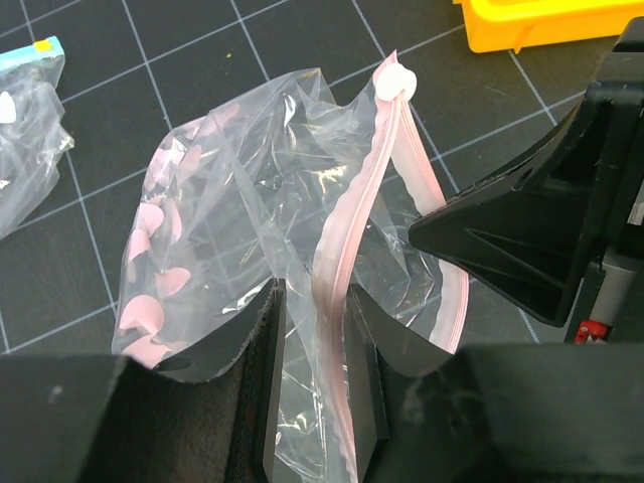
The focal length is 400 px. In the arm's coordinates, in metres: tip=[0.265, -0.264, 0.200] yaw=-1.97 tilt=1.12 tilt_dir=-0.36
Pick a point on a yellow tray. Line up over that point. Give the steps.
Yellow tray: at (497, 24)
Where the gripper would land: (337, 318)
Offset right in the picture: about 0.130 m
Offset up in the picture: about 0.217 m
Picture right, in the arm's axes = (cos(yaw), sin(yaw)) = (cos(-1.97), sin(-1.97)) = (-0.389, -0.921)
Picture up, in the arm's axes = (-sin(yaw), cos(yaw)) = (0.921, -0.389)
Move = offset right * picture right + offset up * picture up = 0.130 * (-0.389, -0.921) + 0.217 * (0.921, -0.389) = (0.149, -0.204) m
Target = tip + move = (0.265, -0.264) + (0.149, -0.204) = (0.414, -0.468) m
Distance to move = sqrt(0.149^2 + (-0.204)^2) = 0.253 m
Lined up already (within 0.02 m)? 0.253 >= 0.02, so no
